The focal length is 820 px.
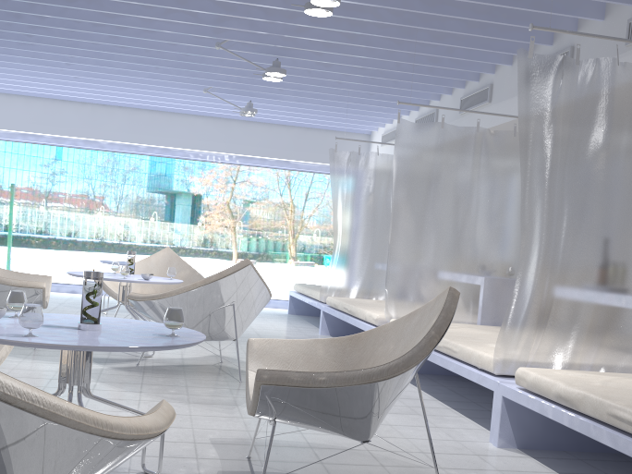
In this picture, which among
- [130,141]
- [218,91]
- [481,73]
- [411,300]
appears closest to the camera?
[411,300]

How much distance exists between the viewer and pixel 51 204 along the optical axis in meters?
12.1

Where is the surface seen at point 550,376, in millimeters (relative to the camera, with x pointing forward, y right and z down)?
(3464, 994, 593)

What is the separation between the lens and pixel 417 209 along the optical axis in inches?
239

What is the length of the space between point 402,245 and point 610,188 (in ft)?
7.50

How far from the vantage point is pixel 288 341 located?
3.33 m

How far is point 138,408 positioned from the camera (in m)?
3.95

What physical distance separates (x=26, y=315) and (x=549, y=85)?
8.68ft

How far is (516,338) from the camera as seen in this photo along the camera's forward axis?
3868mm

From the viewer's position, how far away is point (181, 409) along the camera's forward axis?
4020mm

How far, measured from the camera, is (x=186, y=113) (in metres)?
10.7

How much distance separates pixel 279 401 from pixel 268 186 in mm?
10268

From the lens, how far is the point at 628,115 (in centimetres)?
398

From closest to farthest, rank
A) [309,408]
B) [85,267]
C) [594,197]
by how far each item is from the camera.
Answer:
1. [309,408]
2. [594,197]
3. [85,267]

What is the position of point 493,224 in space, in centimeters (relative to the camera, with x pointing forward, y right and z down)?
(617, 133, -9)

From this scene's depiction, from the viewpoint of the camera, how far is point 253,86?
8747mm

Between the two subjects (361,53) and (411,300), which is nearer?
(411,300)

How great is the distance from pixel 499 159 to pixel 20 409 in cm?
523

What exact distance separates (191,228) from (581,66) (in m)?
9.14

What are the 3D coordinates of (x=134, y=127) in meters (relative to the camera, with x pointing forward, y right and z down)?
(10.60, -2.34, -1.40)

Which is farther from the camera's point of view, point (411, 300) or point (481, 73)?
point (481, 73)

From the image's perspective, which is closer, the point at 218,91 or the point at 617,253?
the point at 617,253

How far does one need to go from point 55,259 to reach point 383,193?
19.6 feet
